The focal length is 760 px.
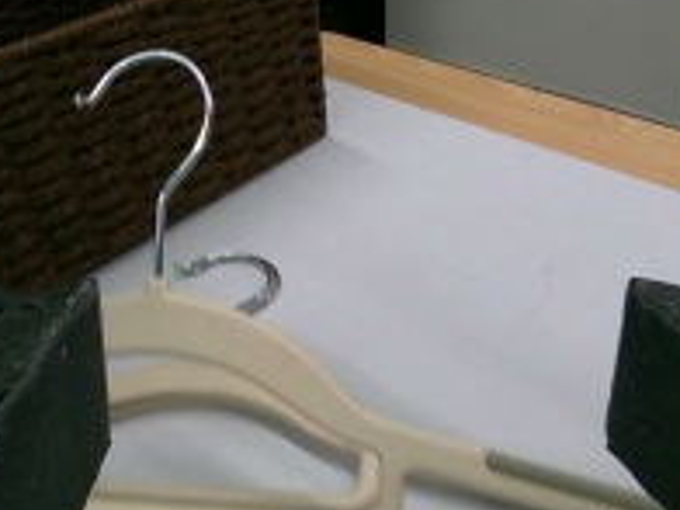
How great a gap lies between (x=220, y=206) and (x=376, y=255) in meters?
0.10

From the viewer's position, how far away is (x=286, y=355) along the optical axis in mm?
237

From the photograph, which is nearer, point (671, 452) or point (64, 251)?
point (671, 452)

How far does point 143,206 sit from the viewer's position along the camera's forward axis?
0.39m

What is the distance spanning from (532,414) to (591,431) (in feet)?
0.07

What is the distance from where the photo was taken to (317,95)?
1.509 feet

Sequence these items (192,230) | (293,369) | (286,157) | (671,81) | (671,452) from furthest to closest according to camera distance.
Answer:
(671,81), (286,157), (192,230), (293,369), (671,452)

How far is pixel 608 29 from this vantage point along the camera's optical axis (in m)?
1.46

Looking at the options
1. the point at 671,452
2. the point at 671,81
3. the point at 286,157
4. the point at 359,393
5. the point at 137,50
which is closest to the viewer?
the point at 671,452

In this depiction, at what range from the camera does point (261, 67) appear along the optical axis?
41.6 centimetres

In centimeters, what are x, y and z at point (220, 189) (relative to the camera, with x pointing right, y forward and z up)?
(-6.9, 42.7, 3.7)

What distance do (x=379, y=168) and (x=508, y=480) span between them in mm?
226

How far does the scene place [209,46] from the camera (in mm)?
386

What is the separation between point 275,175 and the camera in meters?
0.45

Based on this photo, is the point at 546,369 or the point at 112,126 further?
the point at 112,126

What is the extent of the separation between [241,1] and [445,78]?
0.23 m

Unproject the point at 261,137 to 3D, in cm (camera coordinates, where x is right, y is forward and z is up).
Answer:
(-4.6, 43.4, 6.8)

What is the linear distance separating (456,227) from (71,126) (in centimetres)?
19.6

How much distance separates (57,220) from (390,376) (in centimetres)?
17.7

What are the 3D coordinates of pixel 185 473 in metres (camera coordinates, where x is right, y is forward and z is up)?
(-0.059, 0.284, -0.084)

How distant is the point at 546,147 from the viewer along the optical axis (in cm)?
48.6

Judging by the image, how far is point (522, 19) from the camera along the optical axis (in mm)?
1533

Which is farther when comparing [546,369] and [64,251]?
[64,251]
